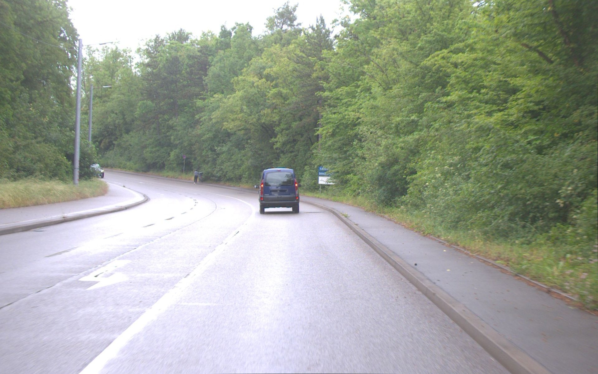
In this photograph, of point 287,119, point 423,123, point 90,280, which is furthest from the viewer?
point 287,119

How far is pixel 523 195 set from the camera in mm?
20418

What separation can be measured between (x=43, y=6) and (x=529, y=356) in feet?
174

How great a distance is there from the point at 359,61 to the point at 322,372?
184 feet

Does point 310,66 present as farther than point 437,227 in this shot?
Yes

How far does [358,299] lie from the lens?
43.2 feet

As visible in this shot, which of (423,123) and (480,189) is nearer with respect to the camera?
(480,189)

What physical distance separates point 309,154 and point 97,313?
6764 centimetres

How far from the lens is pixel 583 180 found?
18.4 m

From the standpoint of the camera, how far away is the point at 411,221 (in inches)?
1221

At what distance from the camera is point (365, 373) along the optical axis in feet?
26.8

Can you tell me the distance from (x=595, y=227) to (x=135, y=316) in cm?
754

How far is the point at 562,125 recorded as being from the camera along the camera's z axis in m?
23.4

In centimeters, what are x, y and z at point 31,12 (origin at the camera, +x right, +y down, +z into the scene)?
(-1421, -906, 5710)

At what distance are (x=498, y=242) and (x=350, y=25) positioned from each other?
1847 inches

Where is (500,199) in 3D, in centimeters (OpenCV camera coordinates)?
(415, 33, 2174)

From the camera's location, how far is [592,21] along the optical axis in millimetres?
21756

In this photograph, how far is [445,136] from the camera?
34.5 m

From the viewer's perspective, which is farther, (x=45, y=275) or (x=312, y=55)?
(x=312, y=55)

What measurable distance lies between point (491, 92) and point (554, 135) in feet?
16.8

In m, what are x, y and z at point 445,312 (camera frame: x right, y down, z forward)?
(1.66, 1.43, 11.90)

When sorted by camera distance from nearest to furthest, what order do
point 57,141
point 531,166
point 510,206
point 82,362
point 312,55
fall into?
1. point 82,362
2. point 531,166
3. point 510,206
4. point 57,141
5. point 312,55

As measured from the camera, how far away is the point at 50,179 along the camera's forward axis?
168ft
